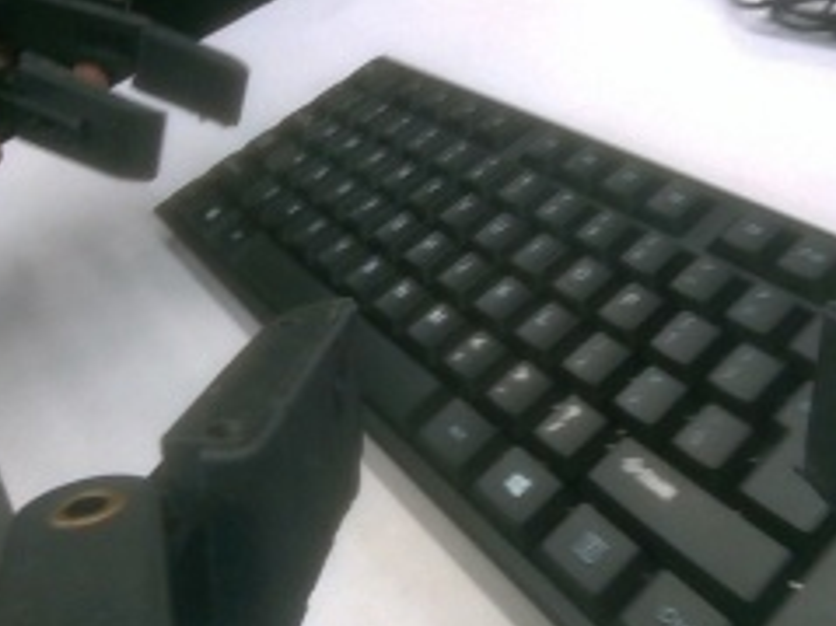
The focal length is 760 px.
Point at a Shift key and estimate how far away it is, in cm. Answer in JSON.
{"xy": [704, 533], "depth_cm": 16.1}
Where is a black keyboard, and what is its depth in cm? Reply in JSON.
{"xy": [592, 299], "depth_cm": 21.5}
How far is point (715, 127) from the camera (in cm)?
29.3
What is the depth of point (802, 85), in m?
0.298
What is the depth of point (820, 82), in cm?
29.8
